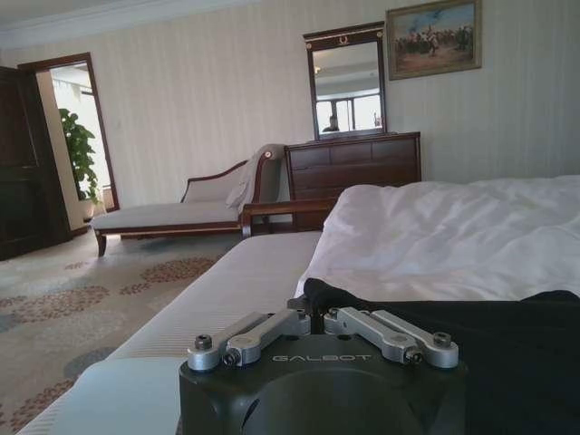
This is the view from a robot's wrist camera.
- How far is pixel <116, 314> from where the picture was taken?
- 2.08 meters
- Pixel <193, 248> — depth?
- 3.39 meters
- For this photo, is pixel <78, 175> or pixel <143, 223> closer to the camera?
- pixel <143, 223>
- Find the distance between pixel <427, 120> and the camera.
- 3.37 meters
- Say the depth of pixel <265, 166>.
- 3.04 meters
